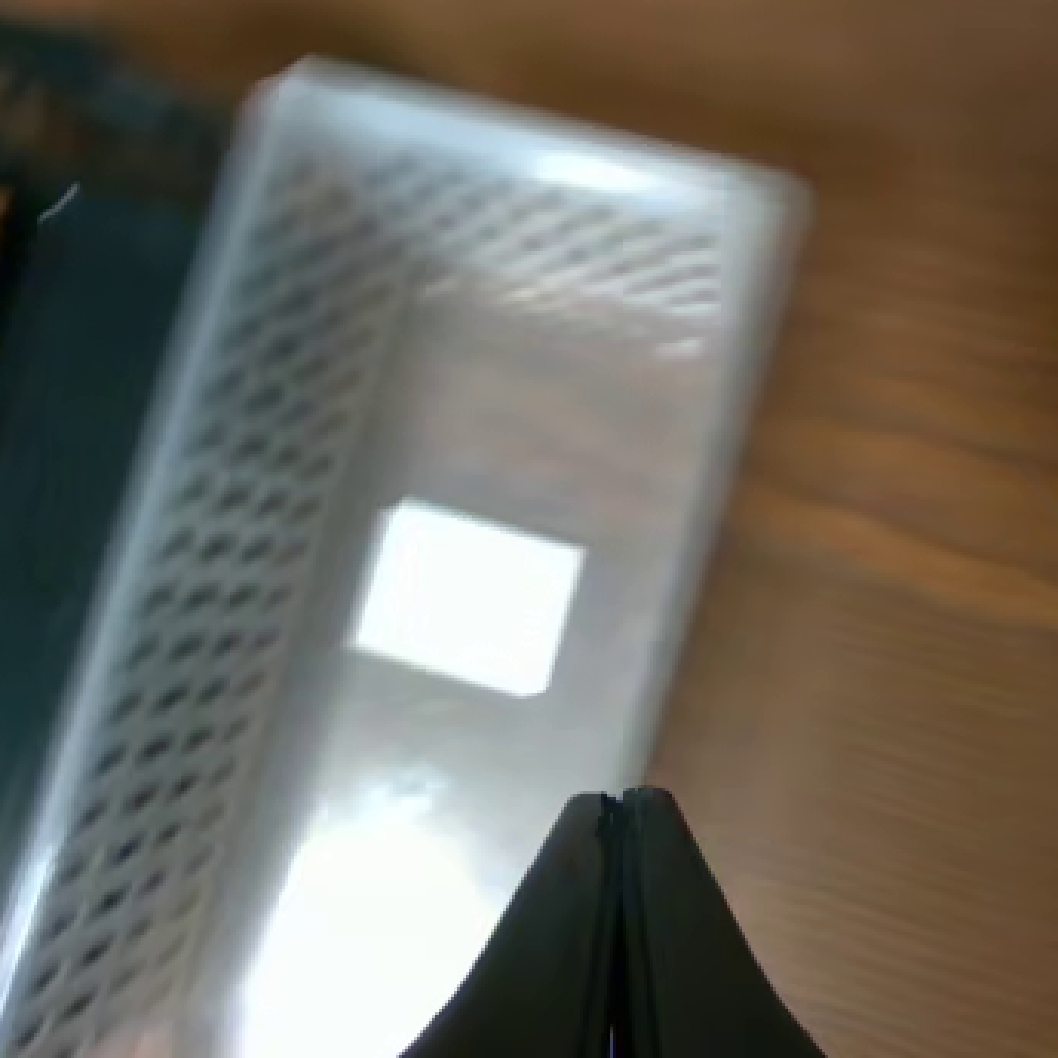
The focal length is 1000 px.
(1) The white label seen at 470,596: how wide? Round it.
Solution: About 0.06 m.
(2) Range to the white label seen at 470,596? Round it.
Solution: About 0.30 m.
